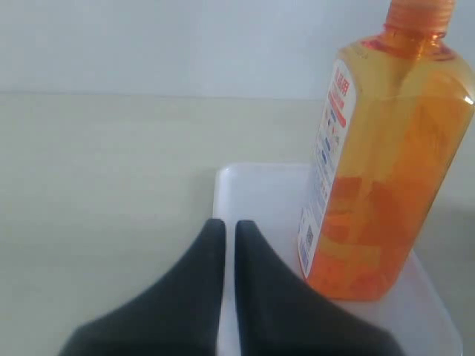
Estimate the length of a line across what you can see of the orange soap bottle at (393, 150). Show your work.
True size: about 9.9 cm
Edges: (317, 130), (450, 165)
Apparent size = sqrt((450 - 317)^2 + (165 - 130)^2) = 138 px
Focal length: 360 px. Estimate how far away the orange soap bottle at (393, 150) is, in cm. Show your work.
Distance from the camera = focal length * true size / apparent size = 360 * 9.9 / 138 = 25.8 cm
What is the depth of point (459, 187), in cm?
48.2
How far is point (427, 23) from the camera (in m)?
0.220
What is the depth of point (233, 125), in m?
0.620
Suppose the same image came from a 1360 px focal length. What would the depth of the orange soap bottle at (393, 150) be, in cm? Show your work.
Distance from the camera = focal length * true size / apparent size = 1360 * 9.9 / 138 = 97.6 cm
